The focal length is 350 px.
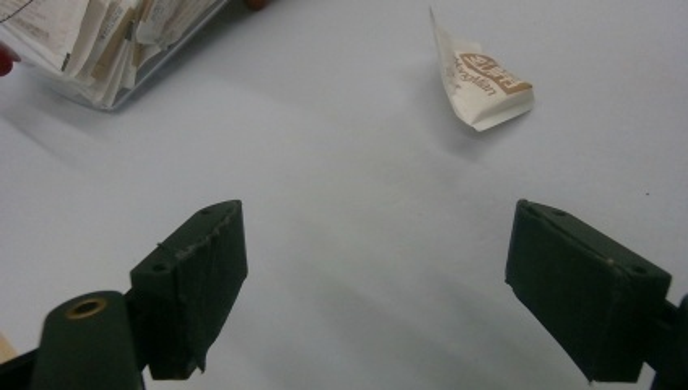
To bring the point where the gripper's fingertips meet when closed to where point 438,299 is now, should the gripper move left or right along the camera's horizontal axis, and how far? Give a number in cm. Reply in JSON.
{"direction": "right", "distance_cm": 2.5}

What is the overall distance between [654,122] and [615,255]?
0.13 meters

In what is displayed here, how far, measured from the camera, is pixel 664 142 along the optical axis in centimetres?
15.1

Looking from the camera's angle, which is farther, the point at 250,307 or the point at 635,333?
the point at 250,307

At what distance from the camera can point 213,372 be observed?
0.12 m

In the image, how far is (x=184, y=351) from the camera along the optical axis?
6.6 centimetres

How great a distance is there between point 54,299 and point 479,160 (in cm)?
18.6

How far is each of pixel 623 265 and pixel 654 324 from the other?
0.039ft

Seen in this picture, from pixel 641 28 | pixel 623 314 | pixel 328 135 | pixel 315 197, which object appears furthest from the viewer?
pixel 641 28

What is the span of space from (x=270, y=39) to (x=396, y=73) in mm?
91

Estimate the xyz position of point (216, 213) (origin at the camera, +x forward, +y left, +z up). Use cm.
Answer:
(8.6, 3.1, -0.4)

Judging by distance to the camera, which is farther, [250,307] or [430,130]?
[430,130]

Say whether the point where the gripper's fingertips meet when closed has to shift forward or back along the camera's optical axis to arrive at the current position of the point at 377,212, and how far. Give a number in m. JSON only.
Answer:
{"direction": "forward", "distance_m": 0.034}

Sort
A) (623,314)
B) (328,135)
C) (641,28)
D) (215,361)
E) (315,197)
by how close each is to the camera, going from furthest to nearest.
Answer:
(641,28) > (328,135) > (315,197) > (215,361) > (623,314)

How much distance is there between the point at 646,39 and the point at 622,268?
0.645ft

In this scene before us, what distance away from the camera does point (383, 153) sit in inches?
6.44

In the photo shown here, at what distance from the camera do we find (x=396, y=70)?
0.20m

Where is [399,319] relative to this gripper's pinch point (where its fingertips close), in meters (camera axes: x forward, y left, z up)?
(0.008, -0.011, -0.034)

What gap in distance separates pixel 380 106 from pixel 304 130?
0.04 metres

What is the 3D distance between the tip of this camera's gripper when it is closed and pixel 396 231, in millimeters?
31

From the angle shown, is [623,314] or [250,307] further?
[250,307]

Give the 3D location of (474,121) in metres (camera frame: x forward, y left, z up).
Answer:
(0.153, -0.057, 0.033)

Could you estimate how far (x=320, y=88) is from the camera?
0.20 meters

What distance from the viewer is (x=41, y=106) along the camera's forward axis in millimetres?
215

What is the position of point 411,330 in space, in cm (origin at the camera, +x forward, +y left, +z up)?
(11.8, -2.3, -4.5)

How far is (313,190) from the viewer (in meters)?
0.16

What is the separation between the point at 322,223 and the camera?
0.15 metres
